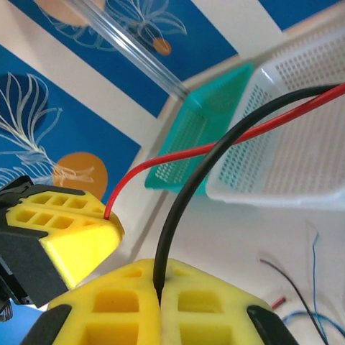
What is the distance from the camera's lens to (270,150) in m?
0.619

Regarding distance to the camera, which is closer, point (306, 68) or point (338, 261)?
point (338, 261)

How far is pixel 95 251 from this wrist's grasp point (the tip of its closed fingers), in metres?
0.066

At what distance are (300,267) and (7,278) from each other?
0.415m

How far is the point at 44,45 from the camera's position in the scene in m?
0.734

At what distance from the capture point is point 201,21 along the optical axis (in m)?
0.683

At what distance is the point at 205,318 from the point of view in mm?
60

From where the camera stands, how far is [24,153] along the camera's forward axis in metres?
0.703

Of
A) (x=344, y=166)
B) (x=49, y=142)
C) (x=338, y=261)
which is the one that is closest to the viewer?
(x=338, y=261)

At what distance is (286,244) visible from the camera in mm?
480

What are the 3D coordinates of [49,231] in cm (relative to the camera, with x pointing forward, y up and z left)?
(14.3, -3.0, 6.4)

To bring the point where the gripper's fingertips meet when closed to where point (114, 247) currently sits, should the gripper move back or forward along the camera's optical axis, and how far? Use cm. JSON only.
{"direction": "forward", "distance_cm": 5.9}

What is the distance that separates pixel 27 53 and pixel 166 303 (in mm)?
822

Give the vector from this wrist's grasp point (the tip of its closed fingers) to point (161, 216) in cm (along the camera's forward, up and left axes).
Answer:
(73.6, -9.6, 2.9)

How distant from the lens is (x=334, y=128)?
20.95 inches

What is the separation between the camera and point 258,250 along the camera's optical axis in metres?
0.516

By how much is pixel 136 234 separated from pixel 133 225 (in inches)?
1.03

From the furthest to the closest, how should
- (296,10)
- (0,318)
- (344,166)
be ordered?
(296,10) > (344,166) > (0,318)

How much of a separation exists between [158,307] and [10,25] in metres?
0.851

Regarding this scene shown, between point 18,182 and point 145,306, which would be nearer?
point 145,306

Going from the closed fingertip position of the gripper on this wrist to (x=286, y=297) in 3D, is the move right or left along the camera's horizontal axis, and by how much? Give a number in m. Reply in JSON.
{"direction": "right", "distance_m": 0.177}

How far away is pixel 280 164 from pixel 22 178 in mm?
497

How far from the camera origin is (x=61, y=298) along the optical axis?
66mm

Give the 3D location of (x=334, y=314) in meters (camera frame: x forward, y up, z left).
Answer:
(0.378, -0.185, -0.210)

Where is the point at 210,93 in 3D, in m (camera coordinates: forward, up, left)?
(0.831, 0.230, -0.109)

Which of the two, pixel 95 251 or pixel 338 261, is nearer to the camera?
pixel 95 251

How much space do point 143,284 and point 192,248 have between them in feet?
1.952
